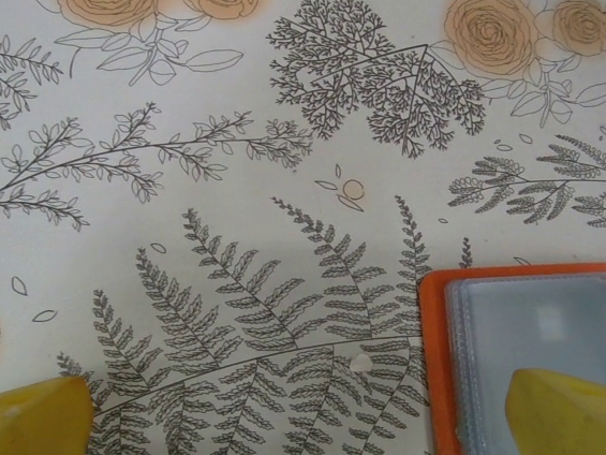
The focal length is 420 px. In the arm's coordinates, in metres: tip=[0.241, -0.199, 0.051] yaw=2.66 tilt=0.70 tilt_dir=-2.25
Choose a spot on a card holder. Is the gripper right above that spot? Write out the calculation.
Card holder: pixel (563, 323)
Where the gripper would land: (278, 379)
Gap right in the image ≈ 0.092 m
Gap up in the image ≈ 0.016 m
Image right, in the arm's axes = (cos(yaw), sin(yaw)) = (cos(2.66), sin(2.66)) = (-0.886, 0.463)
Image up, in the arm's axes = (-sin(yaw), cos(yaw)) = (-0.463, -0.886)
Move = gap right × image right + gap up × image up = 0.092 × (-0.886, 0.463) + 0.016 × (-0.463, -0.886) = (-0.089, 0.028) m
Target = tip + move = (0.241, -0.199) + (-0.089, 0.028) = (0.152, -0.171) m
Distance to move = √((-0.089)² + 0.028²) = 0.093 m
Lined up (within 0.02 m)? 0.093 ≥ 0.02, so no
